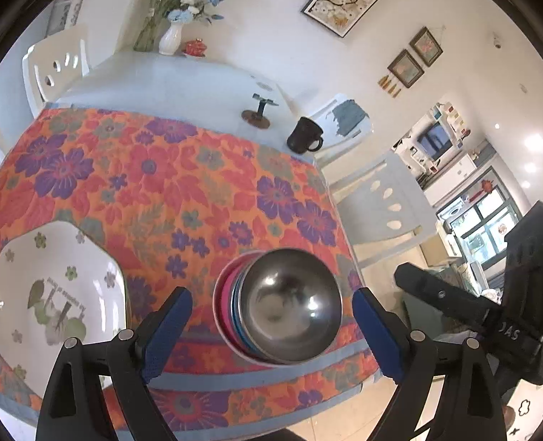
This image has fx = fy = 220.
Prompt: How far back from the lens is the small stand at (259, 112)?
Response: Approximately 23.5 inches.

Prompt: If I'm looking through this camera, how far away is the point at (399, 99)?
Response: Approximately 45.8 inches.

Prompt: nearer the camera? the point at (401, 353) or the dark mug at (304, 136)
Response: The point at (401, 353).

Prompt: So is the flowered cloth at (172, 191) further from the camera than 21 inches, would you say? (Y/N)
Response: N.

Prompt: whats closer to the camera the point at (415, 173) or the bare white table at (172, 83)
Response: The bare white table at (172, 83).

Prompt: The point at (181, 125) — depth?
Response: Approximately 16.8 inches.

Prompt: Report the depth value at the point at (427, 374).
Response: Approximately 1.8 inches.

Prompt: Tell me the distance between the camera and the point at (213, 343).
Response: Approximately 9.0 inches.

